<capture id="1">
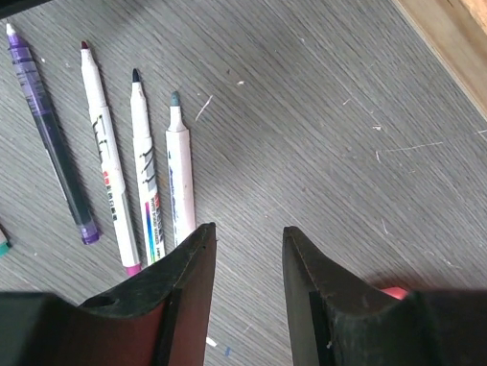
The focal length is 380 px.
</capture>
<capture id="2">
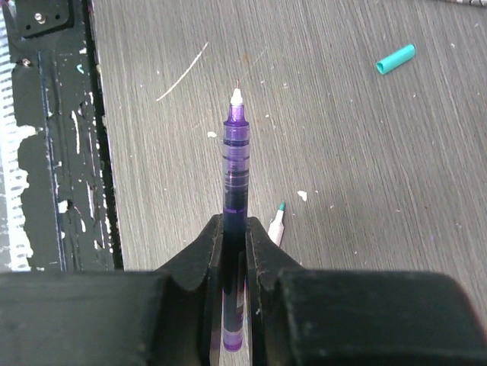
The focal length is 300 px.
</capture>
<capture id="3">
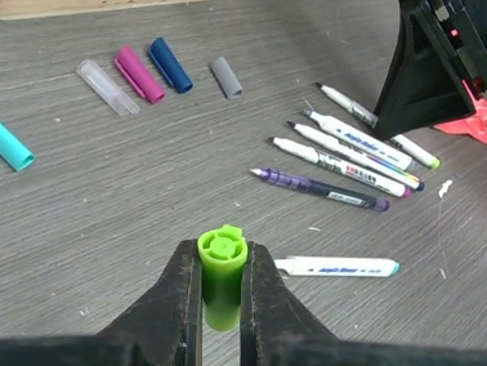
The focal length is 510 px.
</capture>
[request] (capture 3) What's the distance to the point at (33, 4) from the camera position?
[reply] Close to 0.307 meters.
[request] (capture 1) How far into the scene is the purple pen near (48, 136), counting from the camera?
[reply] Close to 0.199 meters.
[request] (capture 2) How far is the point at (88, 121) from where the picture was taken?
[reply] Depth: 0.330 meters.
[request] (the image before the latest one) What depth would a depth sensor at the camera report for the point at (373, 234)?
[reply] It's roughly 0.260 meters from the lens.
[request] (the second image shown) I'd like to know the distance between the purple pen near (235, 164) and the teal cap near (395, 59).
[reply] Looks like 0.230 meters.
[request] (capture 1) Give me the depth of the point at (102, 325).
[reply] Around 0.044 meters.
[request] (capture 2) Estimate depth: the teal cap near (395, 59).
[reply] I'd say 0.259 meters.
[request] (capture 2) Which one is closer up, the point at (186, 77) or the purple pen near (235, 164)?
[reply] The purple pen near (235, 164), it seems.
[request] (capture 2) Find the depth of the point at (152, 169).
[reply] Estimated at 0.309 meters.
